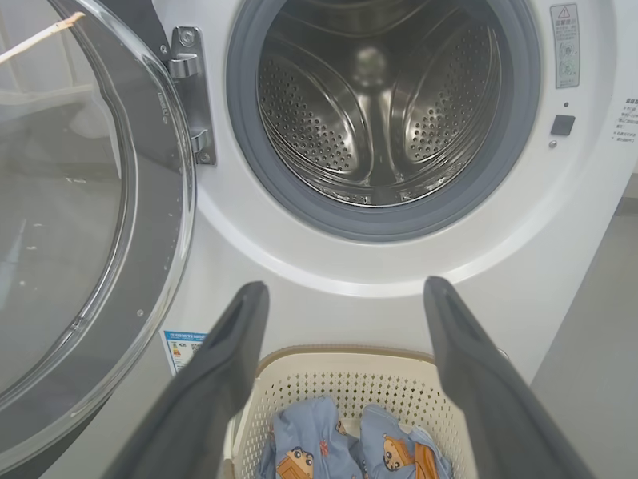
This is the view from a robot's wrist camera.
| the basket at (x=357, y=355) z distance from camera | 22 inches |
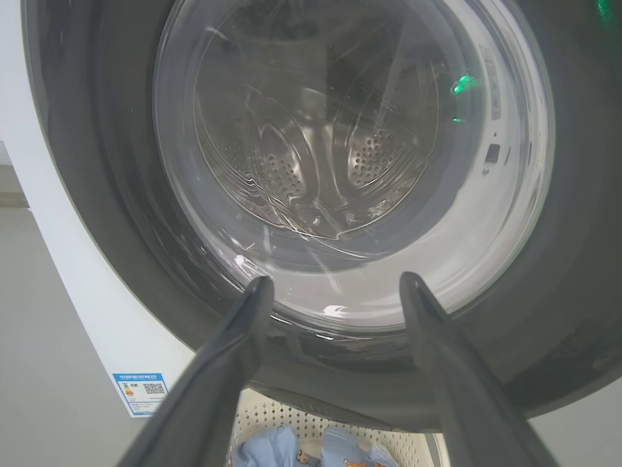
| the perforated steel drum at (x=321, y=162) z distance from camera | 14 inches |
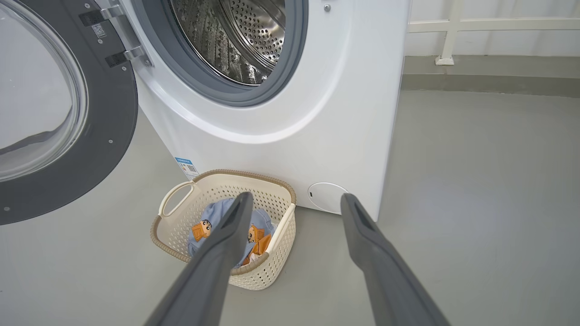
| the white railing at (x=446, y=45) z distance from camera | 34 inches |
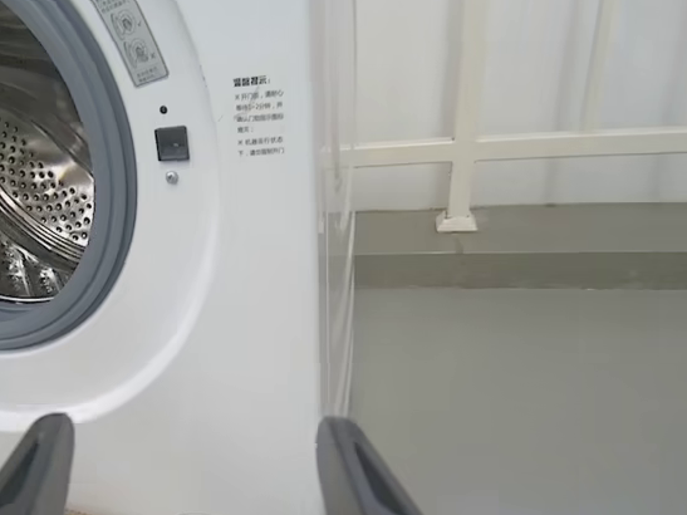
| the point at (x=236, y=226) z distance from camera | 16 inches |
